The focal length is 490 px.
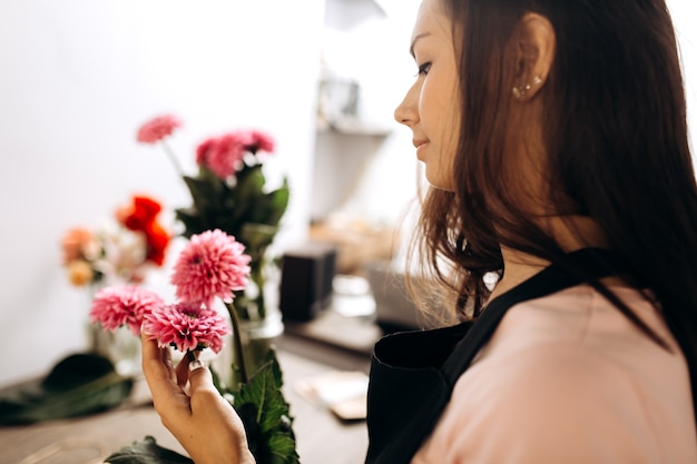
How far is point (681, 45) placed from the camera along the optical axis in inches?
21.0

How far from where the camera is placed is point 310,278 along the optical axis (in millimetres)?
1297

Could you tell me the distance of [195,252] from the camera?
49 centimetres

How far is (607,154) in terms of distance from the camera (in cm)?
38

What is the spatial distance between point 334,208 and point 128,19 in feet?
7.15

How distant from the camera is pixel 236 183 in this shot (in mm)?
780

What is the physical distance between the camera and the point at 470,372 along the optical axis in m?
0.37

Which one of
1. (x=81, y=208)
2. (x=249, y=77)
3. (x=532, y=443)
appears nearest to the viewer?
(x=532, y=443)

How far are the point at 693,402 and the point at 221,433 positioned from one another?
1.29 feet

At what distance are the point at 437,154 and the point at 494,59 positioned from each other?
0.10 meters

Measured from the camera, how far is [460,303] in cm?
62

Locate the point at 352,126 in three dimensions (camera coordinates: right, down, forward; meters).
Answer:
(0.02, -0.60, 2.75)

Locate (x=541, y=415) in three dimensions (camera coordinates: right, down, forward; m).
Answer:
(0.12, 0.11, 0.30)

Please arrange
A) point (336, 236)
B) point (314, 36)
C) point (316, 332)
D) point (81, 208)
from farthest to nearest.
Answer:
point (336, 236) → point (314, 36) → point (316, 332) → point (81, 208)

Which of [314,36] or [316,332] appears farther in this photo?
[314,36]

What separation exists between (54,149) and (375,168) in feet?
7.67

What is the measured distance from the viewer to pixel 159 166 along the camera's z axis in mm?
1208

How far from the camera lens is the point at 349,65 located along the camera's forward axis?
8.15ft

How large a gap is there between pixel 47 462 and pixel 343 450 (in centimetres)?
40

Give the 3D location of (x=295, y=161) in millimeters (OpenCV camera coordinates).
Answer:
(-195, -259, 1799)

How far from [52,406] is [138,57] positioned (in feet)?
2.46

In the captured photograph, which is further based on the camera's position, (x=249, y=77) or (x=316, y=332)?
(x=249, y=77)

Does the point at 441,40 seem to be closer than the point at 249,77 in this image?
Yes
